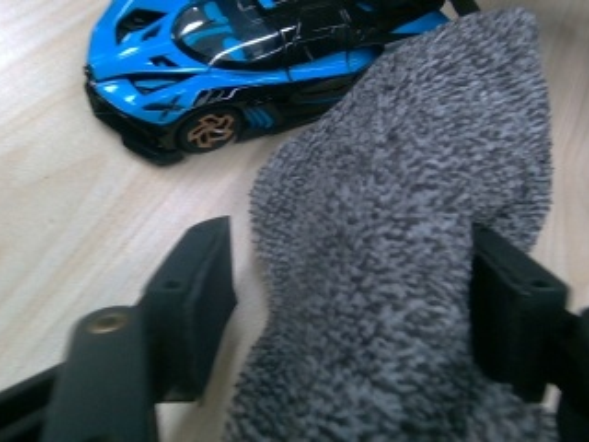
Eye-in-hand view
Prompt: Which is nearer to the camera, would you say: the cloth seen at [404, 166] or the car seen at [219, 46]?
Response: cloth

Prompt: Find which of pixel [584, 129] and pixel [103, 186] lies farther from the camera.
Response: pixel [584, 129]

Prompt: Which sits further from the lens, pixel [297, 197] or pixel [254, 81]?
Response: pixel [254, 81]

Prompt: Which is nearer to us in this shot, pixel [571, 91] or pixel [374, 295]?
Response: pixel [374, 295]

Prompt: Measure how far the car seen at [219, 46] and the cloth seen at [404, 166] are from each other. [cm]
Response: 8.9

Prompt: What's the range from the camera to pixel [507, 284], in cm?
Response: 6.6

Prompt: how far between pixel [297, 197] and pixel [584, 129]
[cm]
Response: 16.9

